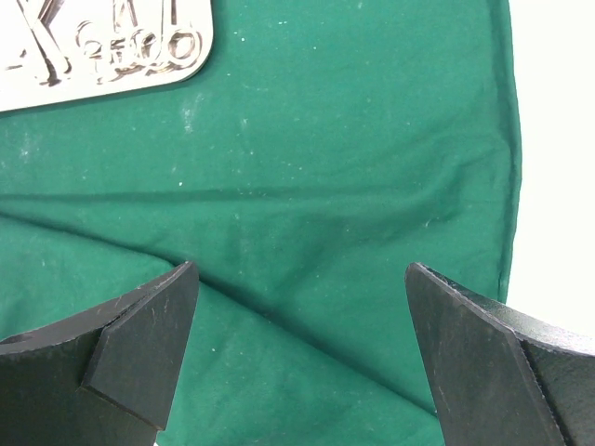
### The matte green cloth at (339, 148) is on the left or the right of the end effector?
right

### How far away does the matte green cloth sit from the point where this was shot?
25.8 cm

